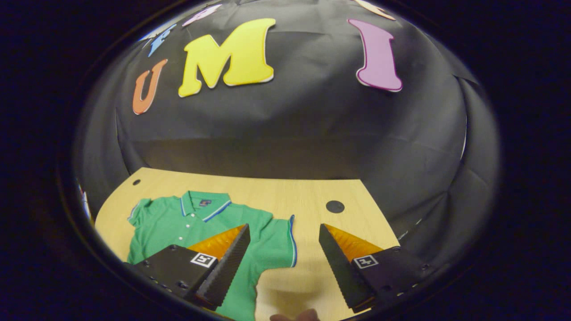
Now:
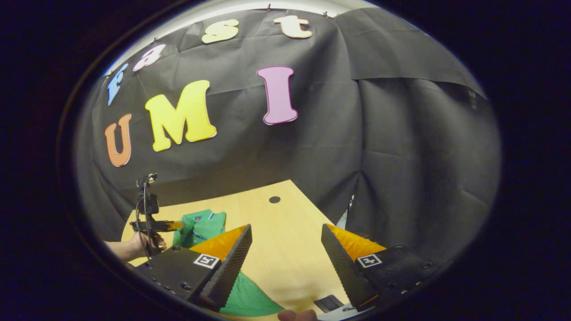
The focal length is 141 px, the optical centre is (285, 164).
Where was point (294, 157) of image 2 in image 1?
[381, 148]
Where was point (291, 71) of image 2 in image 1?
[390, 36]
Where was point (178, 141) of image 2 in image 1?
[212, 84]
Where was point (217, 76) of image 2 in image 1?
[287, 18]
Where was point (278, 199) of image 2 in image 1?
[341, 207]
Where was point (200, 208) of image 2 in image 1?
[214, 189]
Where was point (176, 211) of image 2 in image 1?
[182, 183]
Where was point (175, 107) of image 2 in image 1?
[220, 44]
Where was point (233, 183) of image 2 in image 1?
[278, 164]
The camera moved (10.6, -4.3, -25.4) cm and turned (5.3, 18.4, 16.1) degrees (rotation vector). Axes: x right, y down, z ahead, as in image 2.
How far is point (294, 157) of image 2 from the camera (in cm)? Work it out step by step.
In image 1: (381, 148)
Lens distortion: too large to triangulate
Depth by eye: about 71.7 cm
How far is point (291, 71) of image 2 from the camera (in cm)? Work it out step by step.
In image 1: (390, 36)
Lens distortion: too large to triangulate
Depth by eye: about 50.3 cm
